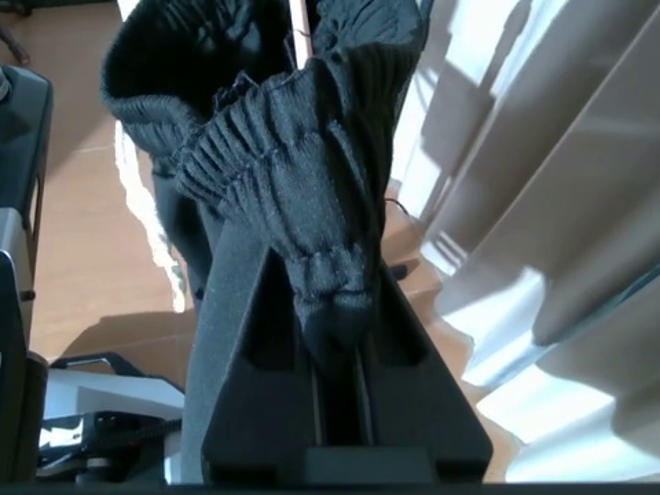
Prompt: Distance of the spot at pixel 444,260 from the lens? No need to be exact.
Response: 1.4 metres from the camera.

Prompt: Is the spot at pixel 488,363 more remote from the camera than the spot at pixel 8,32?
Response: no

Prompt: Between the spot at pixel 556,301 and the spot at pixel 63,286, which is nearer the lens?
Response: The spot at pixel 556,301 is closer to the camera.

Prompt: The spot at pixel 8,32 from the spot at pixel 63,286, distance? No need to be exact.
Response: Roughly 1.4 metres.

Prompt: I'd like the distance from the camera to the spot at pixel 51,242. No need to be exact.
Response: Approximately 1.4 metres.

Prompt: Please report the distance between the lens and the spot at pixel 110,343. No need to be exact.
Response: 1.2 metres or so.

